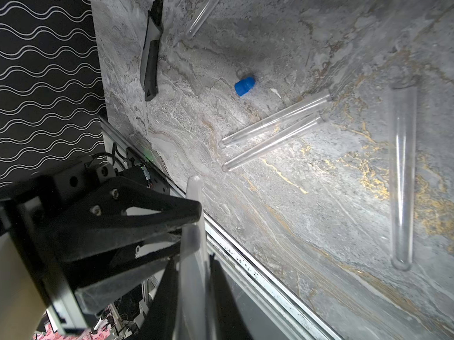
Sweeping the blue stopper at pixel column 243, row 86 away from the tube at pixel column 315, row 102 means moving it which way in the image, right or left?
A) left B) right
A
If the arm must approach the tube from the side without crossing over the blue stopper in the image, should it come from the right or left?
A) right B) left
A
